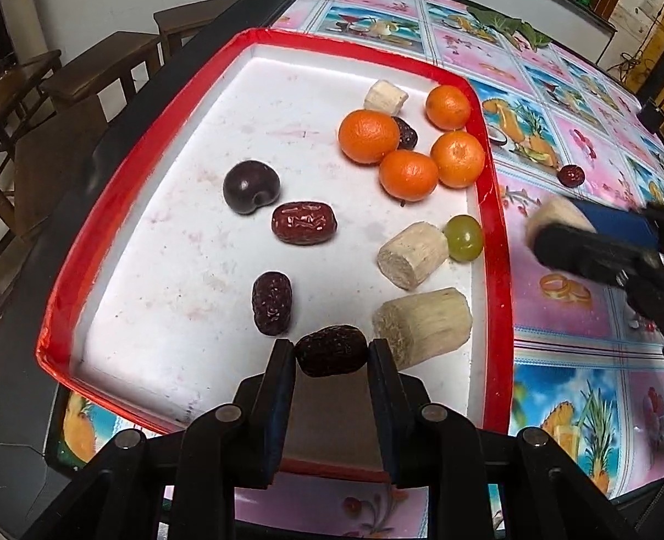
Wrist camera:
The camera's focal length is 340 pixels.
Ranking the dark red date seen at (x=330, y=350) and the red-rimmed white tray seen at (x=258, y=38) by depth, the farther comes out as the red-rimmed white tray.
Looking through the camera, the dark plum seen at (x=251, y=186) is about 16.2 centimetres away.
Looking through the camera, the green grape seen at (x=463, y=237) is about 17.1 centimetres away.
Straight-line distance, the red-rimmed white tray seen at (x=258, y=38) to the dark plum seen at (x=251, y=186): 18.2 centimetres.
Along the camera's viewing axis, the surface at (x=297, y=163) is 20.0 centimetres out.
Between the surface at (x=126, y=211) and the surface at (x=617, y=256), the more distant from the lens is the surface at (x=126, y=211).
Between the surface at (x=183, y=82) and the surface at (x=256, y=396), the greater distance from the camera belongs to the surface at (x=183, y=82).
